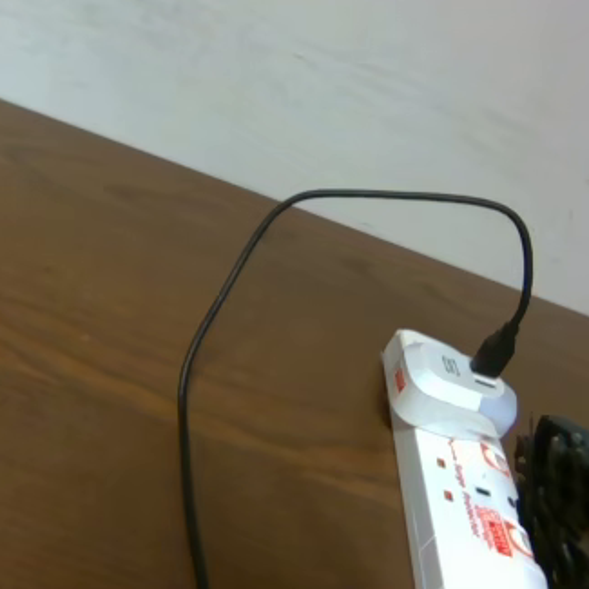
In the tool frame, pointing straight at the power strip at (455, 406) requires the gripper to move down.
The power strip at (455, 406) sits 27.4cm from the gripper's fingertips.
